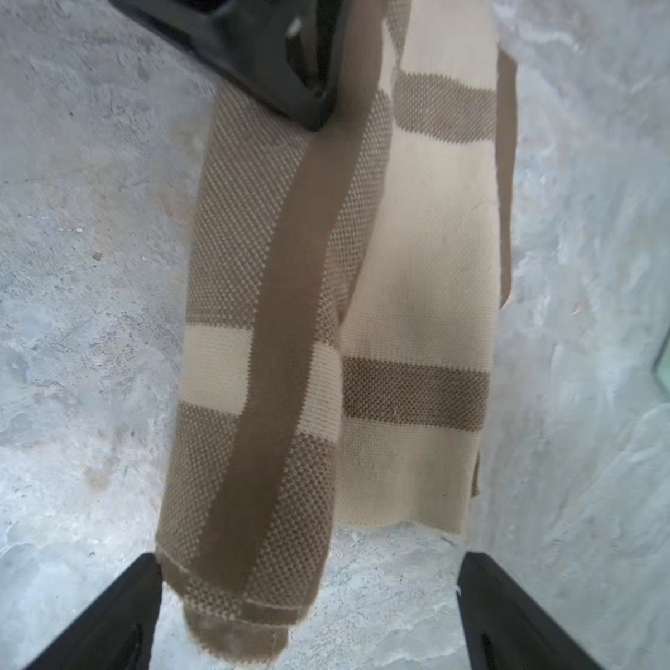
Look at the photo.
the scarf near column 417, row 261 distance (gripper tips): 0.168 metres.
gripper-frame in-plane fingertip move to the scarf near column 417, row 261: Right 0.057 metres, up 0.030 metres.
